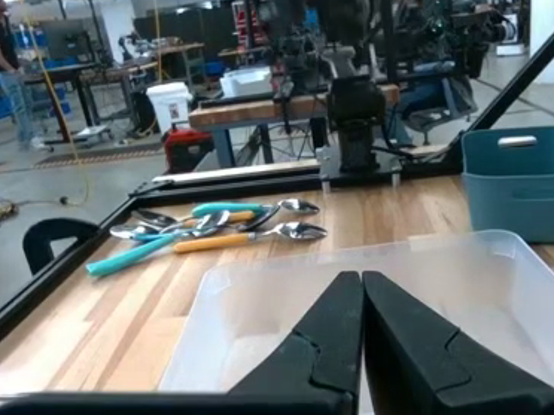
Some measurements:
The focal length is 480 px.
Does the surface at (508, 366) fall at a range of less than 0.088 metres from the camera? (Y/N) Y
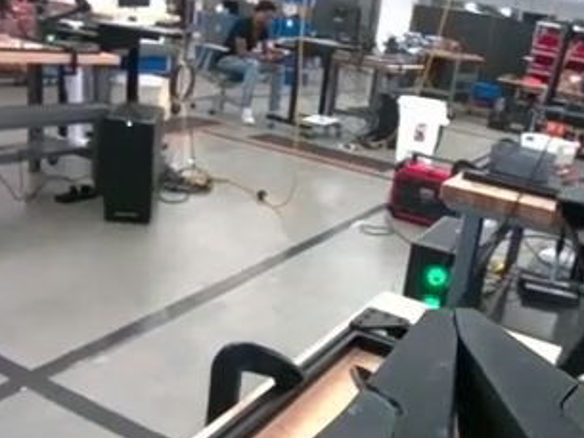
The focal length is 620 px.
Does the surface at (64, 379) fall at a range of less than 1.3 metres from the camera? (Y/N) N
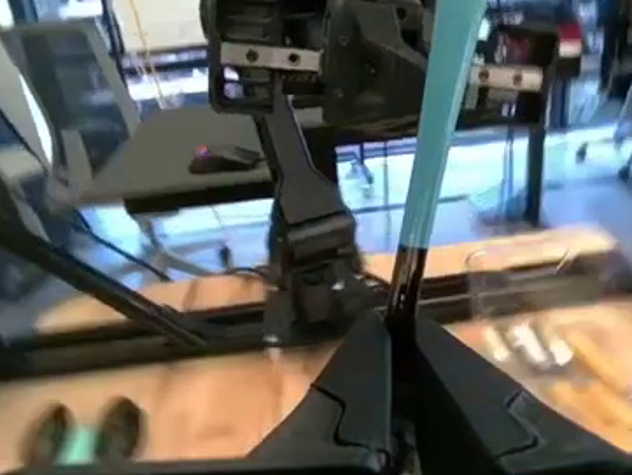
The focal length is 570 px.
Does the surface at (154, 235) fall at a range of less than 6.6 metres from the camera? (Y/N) Y
